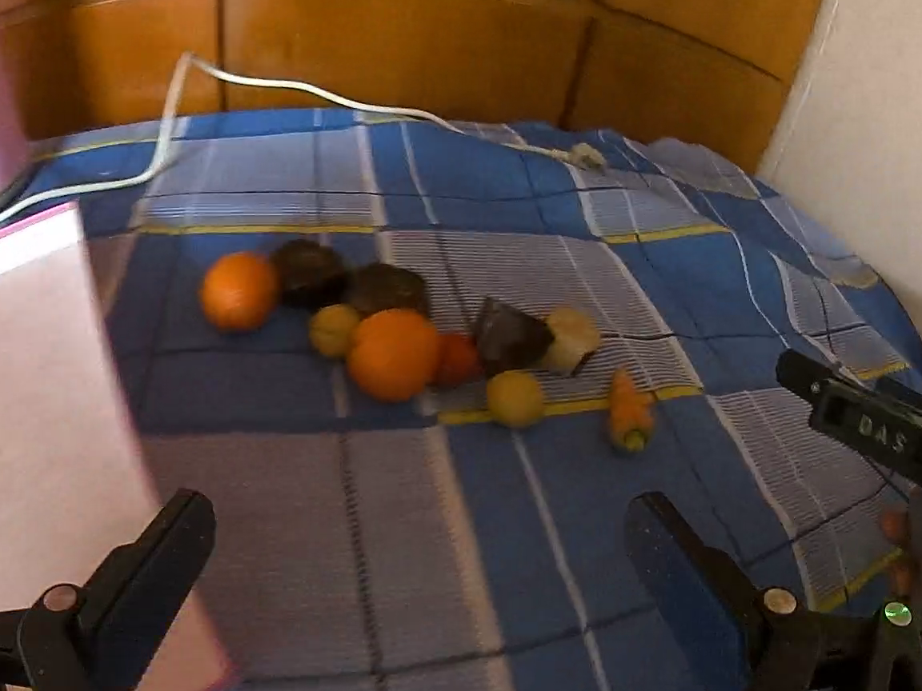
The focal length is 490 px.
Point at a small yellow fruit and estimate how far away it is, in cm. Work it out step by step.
Location: (513, 397)
Edge pixels: (487, 399), (543, 399)
Size in pixels = 543 − 487 = 56 px
Physical size ≈ 2.6 cm
Depth = focal length × physical size / size in pixels = 490 × 2.6 / 56 = 22.8 cm
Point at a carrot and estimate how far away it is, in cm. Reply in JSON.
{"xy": [628, 410], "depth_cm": 22.0}
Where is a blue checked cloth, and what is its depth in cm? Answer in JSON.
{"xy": [422, 590], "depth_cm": 16.3}
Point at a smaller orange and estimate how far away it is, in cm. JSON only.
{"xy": [238, 289], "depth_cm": 22.1}
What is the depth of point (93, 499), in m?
0.159
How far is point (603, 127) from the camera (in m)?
0.535
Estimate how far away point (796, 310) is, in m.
0.333
